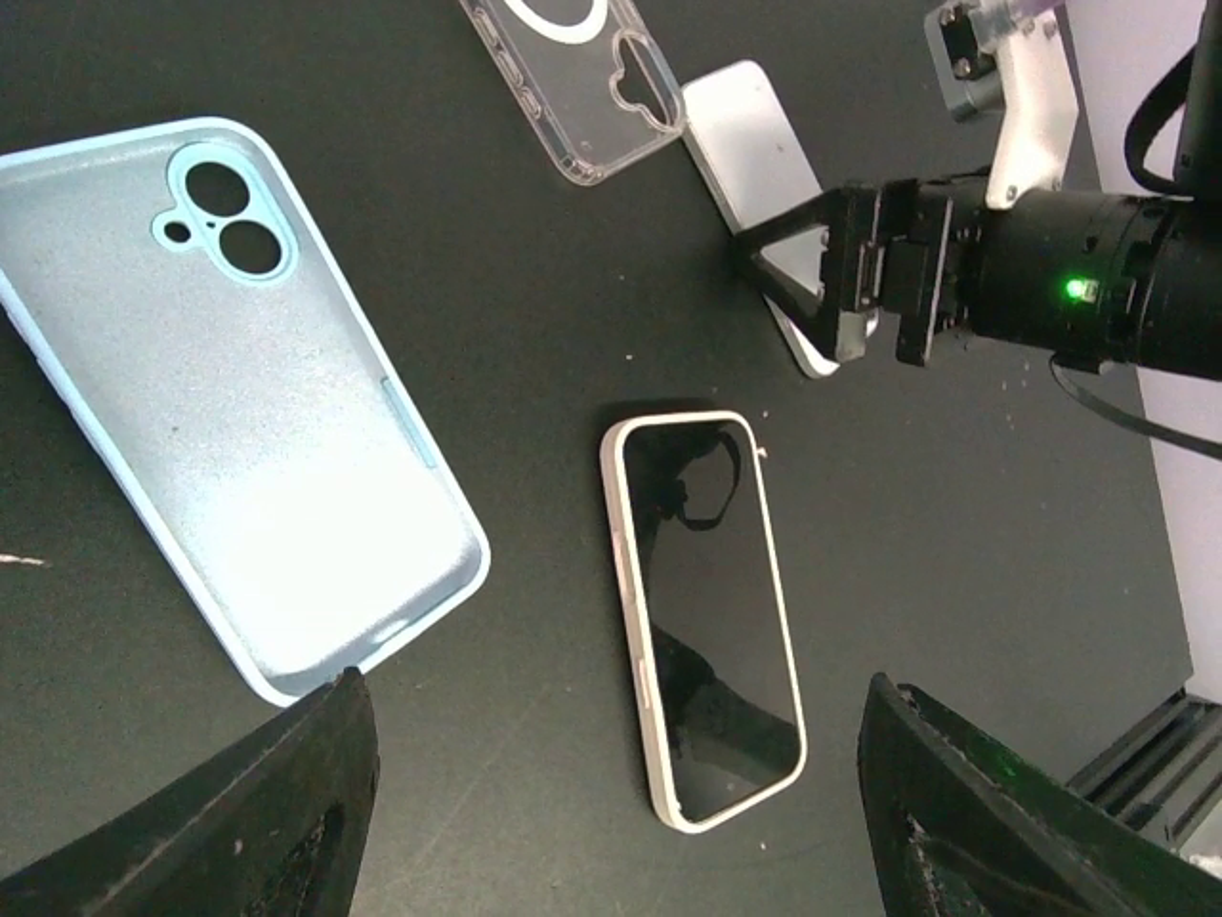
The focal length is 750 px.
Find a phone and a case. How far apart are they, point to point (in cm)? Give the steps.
Phone: pixel (718, 705), depth ~ 28.0 cm
Case: pixel (562, 52), depth ~ 28.5 cm
Gap across the image ~ 25.5 cm
Depth gap = 28.5 - 28.0 = 0.5 cm
Total distance = sqrt(gap across the image**2 + depth gap**2) = sqrt(25.5**2 + 0.5**2) = 25.5 cm
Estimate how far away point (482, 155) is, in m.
0.262
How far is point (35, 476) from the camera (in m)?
0.174
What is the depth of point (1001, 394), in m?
0.476
